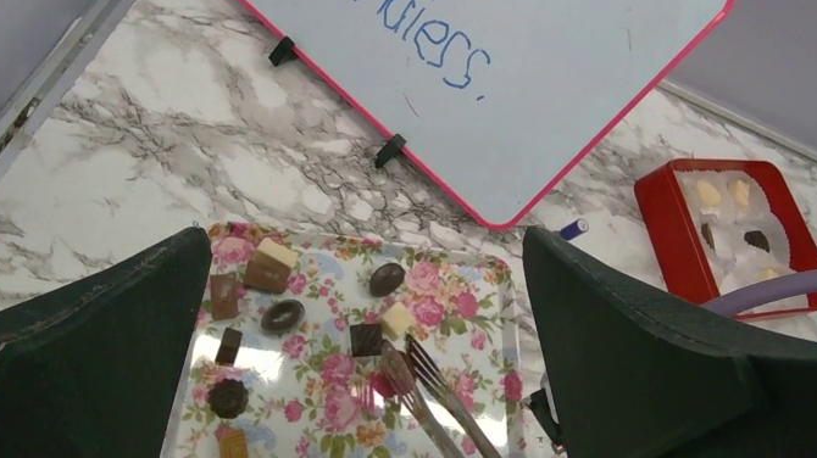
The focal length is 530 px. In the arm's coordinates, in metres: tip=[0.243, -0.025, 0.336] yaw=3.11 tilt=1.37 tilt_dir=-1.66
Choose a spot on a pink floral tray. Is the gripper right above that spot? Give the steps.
Pink floral tray: pixel (338, 367)
Spot straight below the gripper: (256, 376)
Gap right in the image ≈ 0.067 m
Gap up in the image ≈ 0.010 m
Image right, in the arm's axes = (cos(yaw), sin(yaw)) = (cos(3.11), sin(3.11)) = (-1.000, 0.032)
Image up, in the arm's axes = (-sin(yaw), cos(yaw)) = (-0.032, -1.000)
Move = gap right * image right + gap up * image up = 0.067 * (-1.000, 0.032) + 0.010 * (-0.032, -1.000) = (-0.067, -0.008) m
Target = tip + move = (0.243, -0.025) + (-0.067, -0.008) = (0.176, -0.033) m
Distance to move = sqrt((-0.067)^2 + (-0.008)^2) = 0.067 m
Lined up (within 0.02 m)? 0.067 >= 0.02, so no
